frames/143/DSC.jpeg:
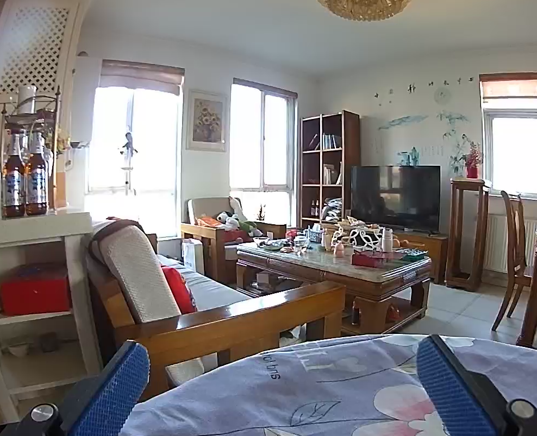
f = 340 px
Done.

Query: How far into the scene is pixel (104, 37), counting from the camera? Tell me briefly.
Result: 2.92m from the camera.
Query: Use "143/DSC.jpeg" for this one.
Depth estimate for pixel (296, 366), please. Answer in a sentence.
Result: It's roughly 0.37m from the lens.
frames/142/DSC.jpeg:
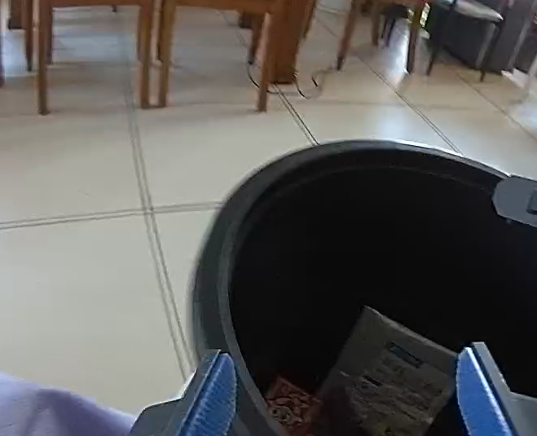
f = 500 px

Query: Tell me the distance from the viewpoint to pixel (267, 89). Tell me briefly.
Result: Approximately 1.94m.
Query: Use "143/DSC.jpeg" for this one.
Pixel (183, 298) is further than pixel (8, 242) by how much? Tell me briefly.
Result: 0.36m more distance.
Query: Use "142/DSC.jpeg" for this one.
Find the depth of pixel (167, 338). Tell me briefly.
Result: Approximately 1.06m.
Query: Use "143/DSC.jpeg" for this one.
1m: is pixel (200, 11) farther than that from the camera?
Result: yep
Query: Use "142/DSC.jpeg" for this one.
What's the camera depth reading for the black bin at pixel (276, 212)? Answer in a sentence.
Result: I'd say 0.30m.
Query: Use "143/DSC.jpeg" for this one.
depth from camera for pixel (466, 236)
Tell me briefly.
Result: Roughly 3.17m from the viewpoint.
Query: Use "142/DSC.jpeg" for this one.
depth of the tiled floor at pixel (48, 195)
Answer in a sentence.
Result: I'd say 1.36m.
